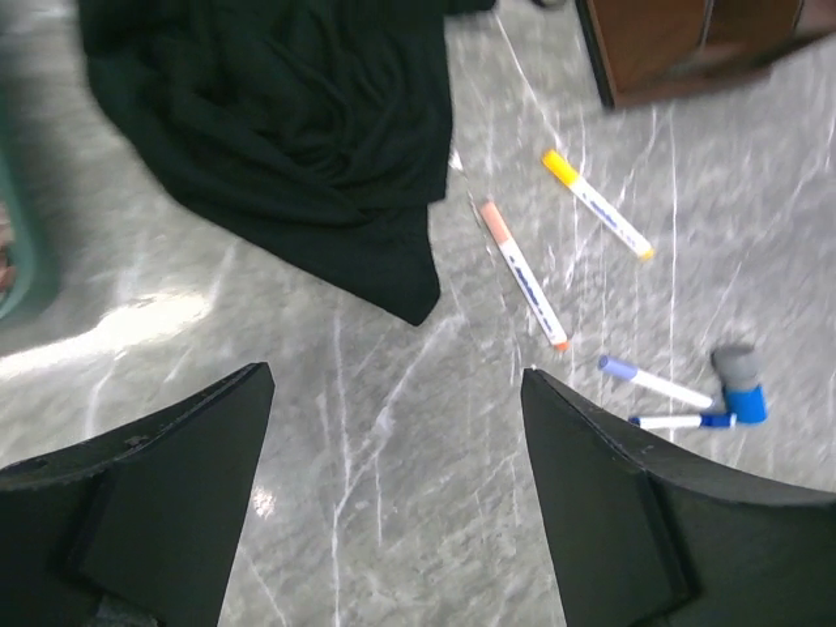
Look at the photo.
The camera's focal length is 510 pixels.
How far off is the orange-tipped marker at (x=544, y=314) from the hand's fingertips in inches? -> about 9.9 inches
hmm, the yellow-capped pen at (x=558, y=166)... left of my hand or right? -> right
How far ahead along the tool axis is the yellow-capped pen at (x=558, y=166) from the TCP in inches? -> about 10.1 inches
